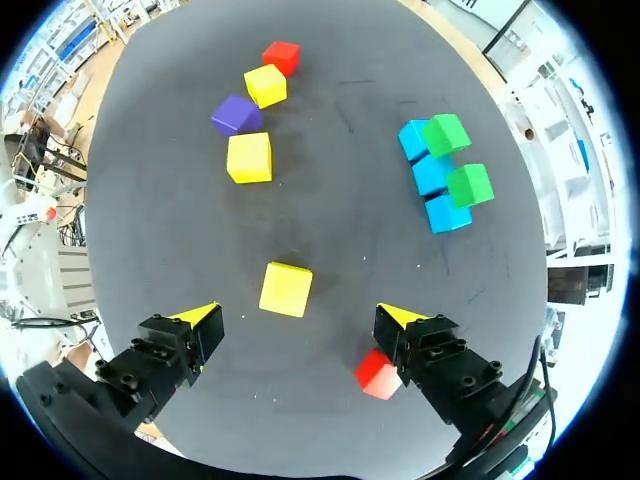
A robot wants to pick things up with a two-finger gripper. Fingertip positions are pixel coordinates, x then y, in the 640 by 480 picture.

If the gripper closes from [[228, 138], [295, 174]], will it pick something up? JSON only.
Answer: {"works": false, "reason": "blocked"}

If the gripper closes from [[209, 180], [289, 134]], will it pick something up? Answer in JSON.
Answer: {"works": true}

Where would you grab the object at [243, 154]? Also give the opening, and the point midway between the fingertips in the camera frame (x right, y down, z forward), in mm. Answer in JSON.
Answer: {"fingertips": [[223, 166], [284, 160]], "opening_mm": 52, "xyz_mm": [-43, -57, 162]}

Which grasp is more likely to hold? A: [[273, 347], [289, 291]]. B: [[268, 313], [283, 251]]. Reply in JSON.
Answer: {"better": "B", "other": "finger_hits_object"}

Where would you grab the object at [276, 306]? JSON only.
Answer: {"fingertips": [[253, 278], [321, 292]]}

